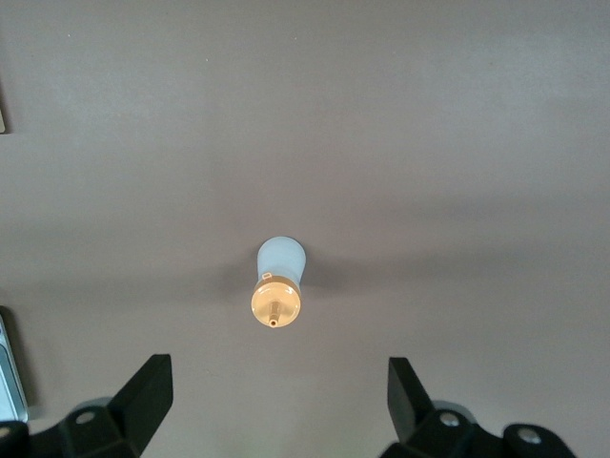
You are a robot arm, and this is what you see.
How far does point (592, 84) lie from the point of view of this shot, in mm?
497 millimeters

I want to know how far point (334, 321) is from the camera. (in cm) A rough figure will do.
57 centimeters

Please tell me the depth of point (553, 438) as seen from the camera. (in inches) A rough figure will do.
4 inches

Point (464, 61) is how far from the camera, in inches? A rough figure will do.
19 inches

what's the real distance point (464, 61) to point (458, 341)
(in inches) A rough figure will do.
16 inches

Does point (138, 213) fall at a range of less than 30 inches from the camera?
yes

